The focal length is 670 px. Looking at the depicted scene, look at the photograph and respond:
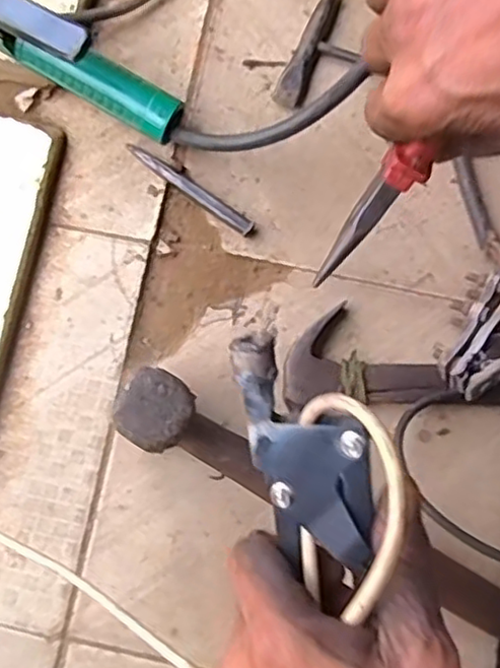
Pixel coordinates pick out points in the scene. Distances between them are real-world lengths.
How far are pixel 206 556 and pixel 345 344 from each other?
188 millimetres

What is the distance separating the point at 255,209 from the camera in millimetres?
534

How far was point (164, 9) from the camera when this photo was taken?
1.857 feet

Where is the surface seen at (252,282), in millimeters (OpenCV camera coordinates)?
(1, -41, 527)

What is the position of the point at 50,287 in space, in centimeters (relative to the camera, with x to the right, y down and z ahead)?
(-15.9, -3.7, 51.8)

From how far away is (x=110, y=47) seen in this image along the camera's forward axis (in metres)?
0.557

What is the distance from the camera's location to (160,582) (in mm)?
483

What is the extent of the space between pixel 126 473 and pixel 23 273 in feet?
0.573

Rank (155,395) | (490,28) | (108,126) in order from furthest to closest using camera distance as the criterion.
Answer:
1. (108,126)
2. (155,395)
3. (490,28)

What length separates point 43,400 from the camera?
50.3cm

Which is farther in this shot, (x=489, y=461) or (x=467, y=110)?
(x=489, y=461)

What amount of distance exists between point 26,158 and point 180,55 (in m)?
0.156

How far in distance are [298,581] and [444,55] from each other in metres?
0.201

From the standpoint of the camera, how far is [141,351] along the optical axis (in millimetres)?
514

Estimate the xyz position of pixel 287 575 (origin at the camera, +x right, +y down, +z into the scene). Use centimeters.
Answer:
(1.4, 9.4, 26.4)

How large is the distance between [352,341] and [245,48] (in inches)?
10.32

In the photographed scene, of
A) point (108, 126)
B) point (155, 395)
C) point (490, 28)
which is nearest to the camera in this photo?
point (490, 28)

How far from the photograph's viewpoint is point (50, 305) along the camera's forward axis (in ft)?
1.692

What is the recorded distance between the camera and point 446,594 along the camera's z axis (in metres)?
0.471

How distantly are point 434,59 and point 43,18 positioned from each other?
33.3cm

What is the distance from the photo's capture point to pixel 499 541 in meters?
0.498

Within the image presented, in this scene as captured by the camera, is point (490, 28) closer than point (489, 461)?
Yes
